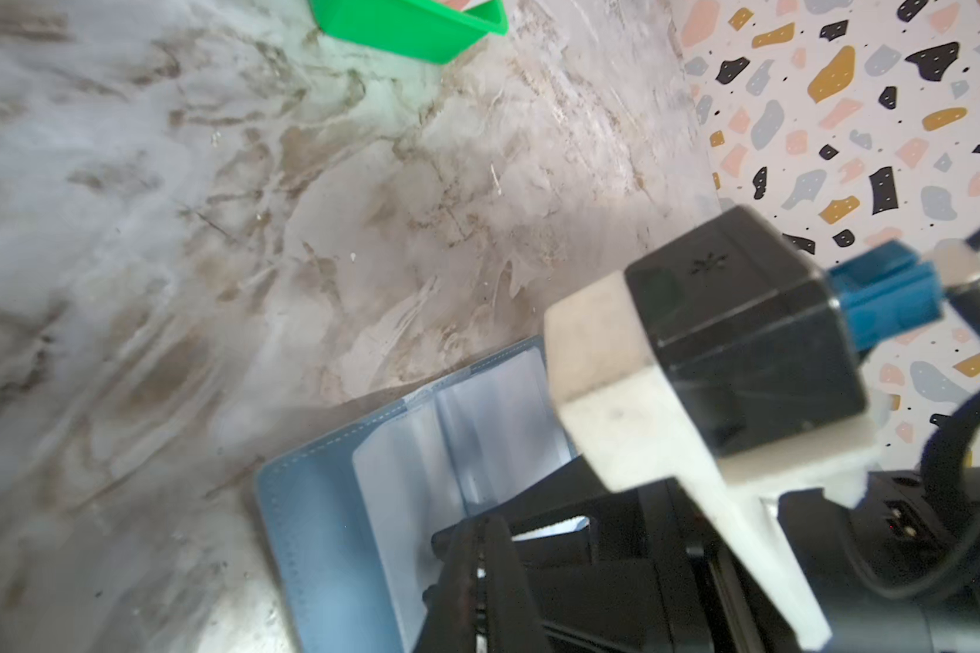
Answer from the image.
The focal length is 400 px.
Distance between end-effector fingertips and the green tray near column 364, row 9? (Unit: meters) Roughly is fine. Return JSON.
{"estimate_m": 0.19}

